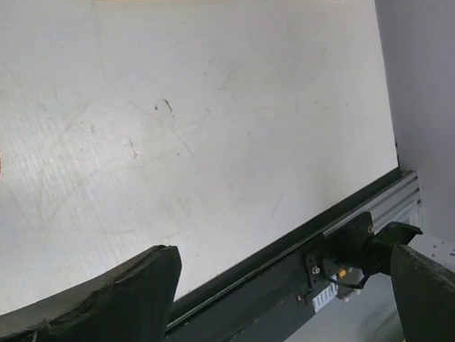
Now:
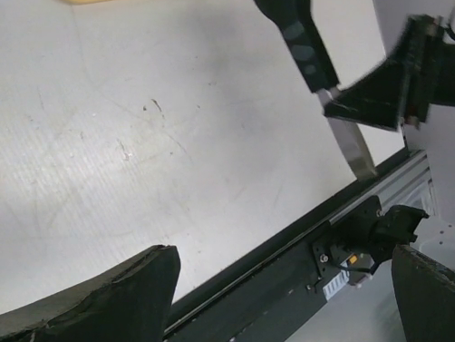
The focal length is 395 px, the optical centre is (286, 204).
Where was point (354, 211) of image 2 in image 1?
[347, 226]
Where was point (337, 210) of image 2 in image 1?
[331, 224]
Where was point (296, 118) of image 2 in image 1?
[300, 130]
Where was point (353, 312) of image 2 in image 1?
[339, 326]
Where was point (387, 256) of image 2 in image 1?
[379, 267]
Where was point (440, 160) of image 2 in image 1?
[432, 180]
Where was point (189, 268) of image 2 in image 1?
[187, 271]
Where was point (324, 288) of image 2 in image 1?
[314, 300]
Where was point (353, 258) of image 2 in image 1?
[343, 272]
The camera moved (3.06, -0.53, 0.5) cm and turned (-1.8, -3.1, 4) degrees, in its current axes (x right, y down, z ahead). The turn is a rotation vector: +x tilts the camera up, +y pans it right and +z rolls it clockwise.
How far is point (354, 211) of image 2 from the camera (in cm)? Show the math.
Same point in image 1: (347, 226)
Lens distortion: small
Corrected for the turn = (347, 226) rotated by (1.8, 3.1, -4) degrees = (370, 209)
Parallax in x = 370 − 354 = 16 px
Pixels from centre = 370 − 286 = 84 px
Depth = (focal length × move right − pixels from centre × move ahead) ÷ parallax = (395 × 3.06 − 84 × 0.5) ÷ 16 = (1208.7 − 42) ÷ 16 = 1166.7 ÷ 16 = 72.9 cm
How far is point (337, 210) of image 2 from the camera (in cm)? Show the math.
Same point in image 1: (331, 224)
Lens distortion: small
Corrected for the turn = (331, 224) rotated by (1.8, 3.1, -4) degrees = (354, 208)
Parallax in x = 354 − 337 = 17 px
Pixels from centre = 354 − 286 = 68 px
Depth = (focal length × move right − pixels from centre × move ahead) ÷ parallax = (395 × 3.06 − 68 × 0.5) ÷ 17 = (1208.7 − 34) ÷ 17 = 1174.7 ÷ 17 = 69.1 cm
